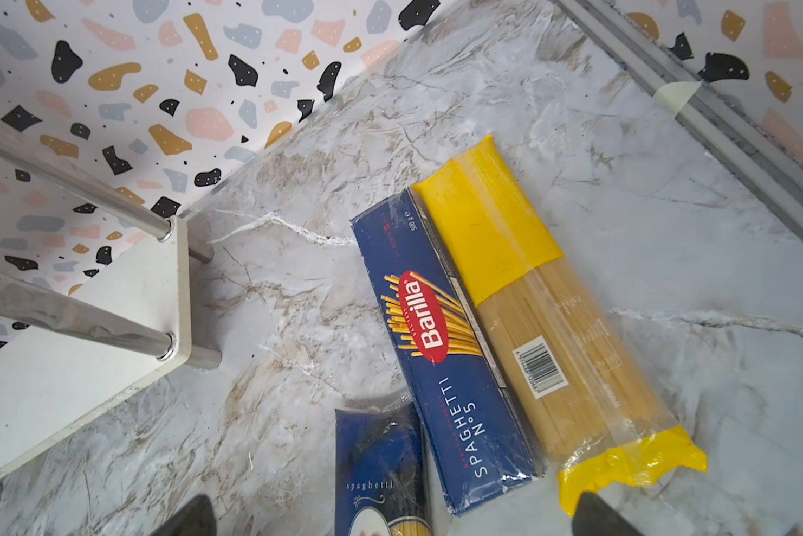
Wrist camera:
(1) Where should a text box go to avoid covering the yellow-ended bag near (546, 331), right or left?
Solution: Left.
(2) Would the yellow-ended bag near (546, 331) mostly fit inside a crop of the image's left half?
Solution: No.
